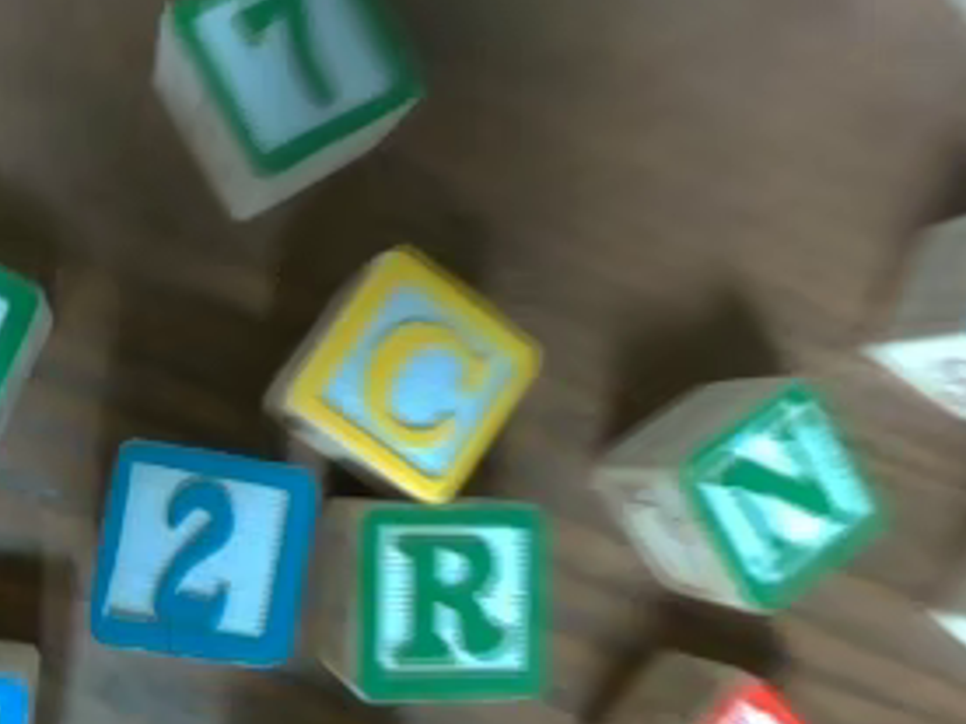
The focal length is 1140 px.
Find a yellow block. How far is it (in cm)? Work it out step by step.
Position in the image: (407, 375)
Edge pixels: (327, 319), (496, 431)
Size in pixels = √((496 − 327)² + (431 − 319)²) = 203 px
Real size ≈ 3.1 cm
Depth = focal length × real size ÷ size in pixels = 1140 × 3.1 ÷ 203 = 17.4 cm
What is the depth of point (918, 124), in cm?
22.8
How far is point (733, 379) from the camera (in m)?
0.219
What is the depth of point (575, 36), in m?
0.213
